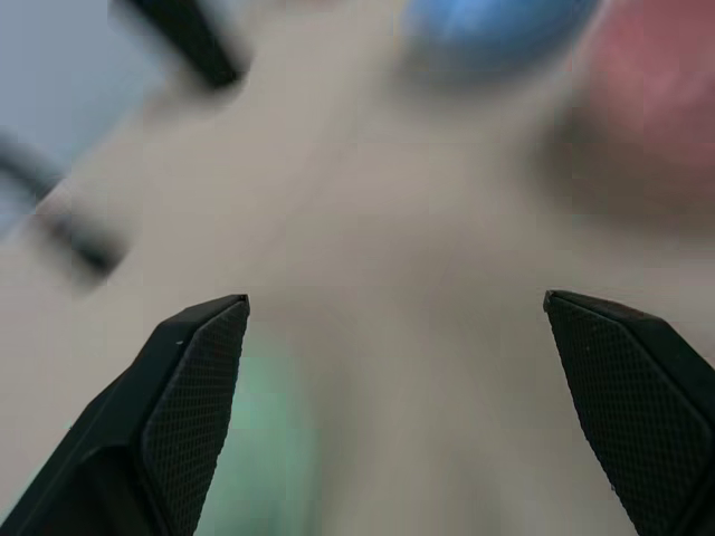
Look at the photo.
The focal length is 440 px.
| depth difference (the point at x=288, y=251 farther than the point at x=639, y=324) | 25.6 centimeters |
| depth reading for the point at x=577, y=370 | 8.9 centimeters |
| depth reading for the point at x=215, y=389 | 7.9 centimeters |
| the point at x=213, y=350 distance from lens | 7.9 centimeters |
